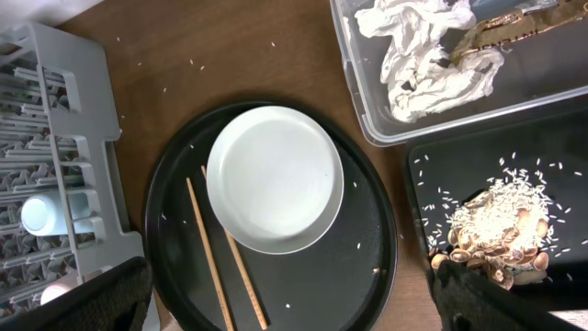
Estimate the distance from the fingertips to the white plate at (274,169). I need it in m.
That's about 0.300 m.

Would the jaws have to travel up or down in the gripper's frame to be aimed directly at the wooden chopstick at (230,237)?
The gripper should go down.

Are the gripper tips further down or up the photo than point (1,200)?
The gripper tips are further down in the photo.

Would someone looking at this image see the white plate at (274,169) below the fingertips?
No.

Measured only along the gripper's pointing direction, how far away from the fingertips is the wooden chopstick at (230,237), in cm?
About 26.4 cm along the axis.

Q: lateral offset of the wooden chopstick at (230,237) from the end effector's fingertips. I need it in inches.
Looks like 3.4 in to the left.

